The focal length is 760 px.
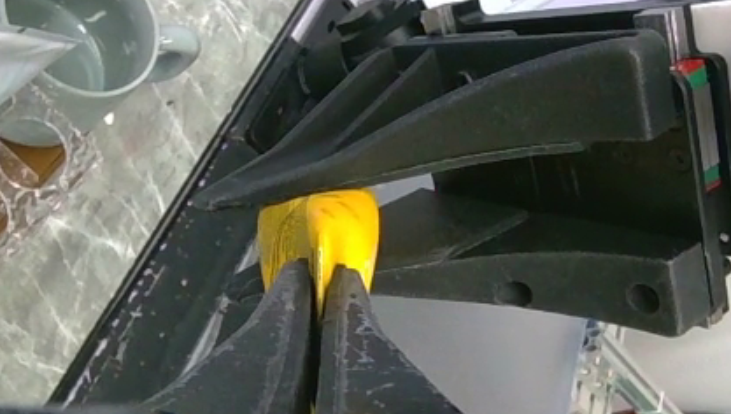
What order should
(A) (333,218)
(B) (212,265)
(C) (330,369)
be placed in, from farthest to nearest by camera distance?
(B) (212,265)
(A) (333,218)
(C) (330,369)

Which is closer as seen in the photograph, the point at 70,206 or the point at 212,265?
the point at 70,206

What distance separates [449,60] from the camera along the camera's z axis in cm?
21.1

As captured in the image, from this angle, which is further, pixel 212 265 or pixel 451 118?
pixel 212 265

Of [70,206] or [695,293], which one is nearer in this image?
[695,293]

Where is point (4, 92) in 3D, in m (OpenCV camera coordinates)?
(-0.167, -0.053, 0.347)

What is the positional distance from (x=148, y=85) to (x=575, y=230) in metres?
0.440

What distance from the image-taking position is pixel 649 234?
0.594 feet

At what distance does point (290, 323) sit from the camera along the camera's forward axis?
10.9cm

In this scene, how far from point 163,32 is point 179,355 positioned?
0.733 ft

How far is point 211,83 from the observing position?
603 millimetres

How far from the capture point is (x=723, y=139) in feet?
0.559

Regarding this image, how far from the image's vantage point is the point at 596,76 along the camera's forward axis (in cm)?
16.0

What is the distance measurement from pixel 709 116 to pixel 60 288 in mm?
424

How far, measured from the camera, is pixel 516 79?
0.170m

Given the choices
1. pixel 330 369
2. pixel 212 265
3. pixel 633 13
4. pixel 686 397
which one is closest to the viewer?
pixel 330 369

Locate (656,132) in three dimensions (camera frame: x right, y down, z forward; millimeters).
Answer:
(61, -16, 159)

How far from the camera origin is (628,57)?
0.154 meters

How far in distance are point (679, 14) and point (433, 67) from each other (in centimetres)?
7.0

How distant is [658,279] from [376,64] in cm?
10.6

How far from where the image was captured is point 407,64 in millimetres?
227

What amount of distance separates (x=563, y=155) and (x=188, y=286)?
0.401 meters

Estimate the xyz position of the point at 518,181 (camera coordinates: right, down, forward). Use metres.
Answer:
(0.042, -0.007, 0.212)
